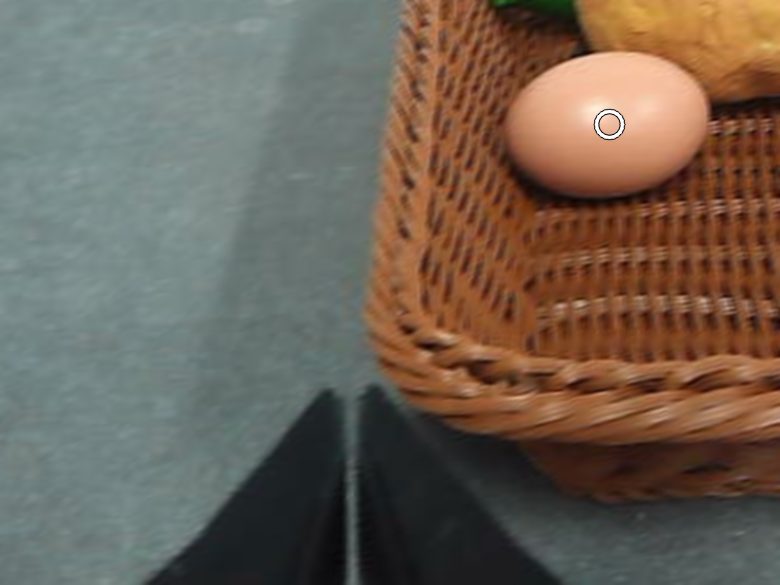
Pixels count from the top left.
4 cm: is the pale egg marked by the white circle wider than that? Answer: Yes.
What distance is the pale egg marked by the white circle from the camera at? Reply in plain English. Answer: Relative to the camera, the pale egg marked by the white circle sits at a depth of 29.8 cm.
